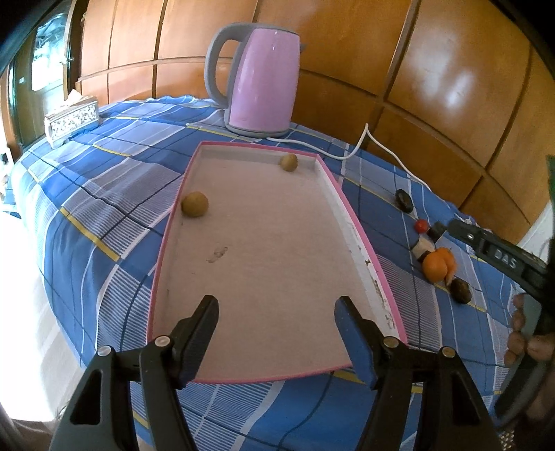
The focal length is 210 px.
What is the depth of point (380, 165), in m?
0.46
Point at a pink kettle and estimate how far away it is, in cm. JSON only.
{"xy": [263, 80], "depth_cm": 31.3}
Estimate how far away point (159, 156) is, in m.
0.29
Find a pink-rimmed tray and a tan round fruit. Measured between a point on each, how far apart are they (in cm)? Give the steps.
Pink-rimmed tray: at (280, 243), depth: about 21.7 cm
Tan round fruit: at (195, 202), depth: about 20.5 cm
Gap across the image: about 9.6 cm
Depth gap = 21.7 - 20.5 = 1.2 cm
Distance = sqrt(gap across the image^2 + depth gap^2) = sqrt(9.6^2 + 1.2^2) = 9.7 cm
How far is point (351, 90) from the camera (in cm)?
41.6
